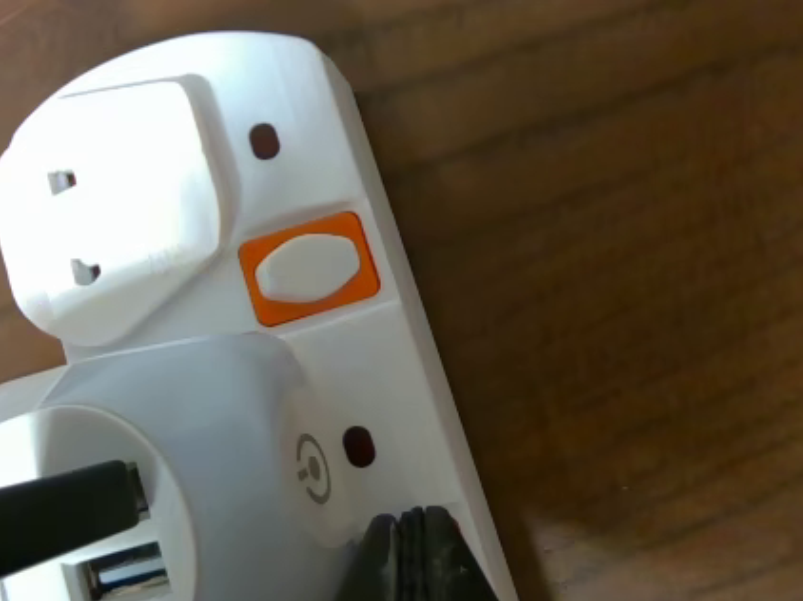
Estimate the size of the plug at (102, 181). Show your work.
Actual size ≈ 4.2 cm
Edges: (80, 94), (138, 324)
Size in the image = √((138 - 80)² + (324 - 94)²) = 237 px
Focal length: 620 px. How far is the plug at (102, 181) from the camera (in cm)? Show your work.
Depth = focal length · actual size / size in the image = 620 · 4.2 / 237 = 11.0 cm
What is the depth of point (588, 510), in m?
0.113
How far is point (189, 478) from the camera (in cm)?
7.3
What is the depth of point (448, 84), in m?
0.120
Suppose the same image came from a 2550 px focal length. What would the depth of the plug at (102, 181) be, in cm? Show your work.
Depth = focal length · actual size / size in the image = 2550 · 4.2 / 237 = 45.2 cm
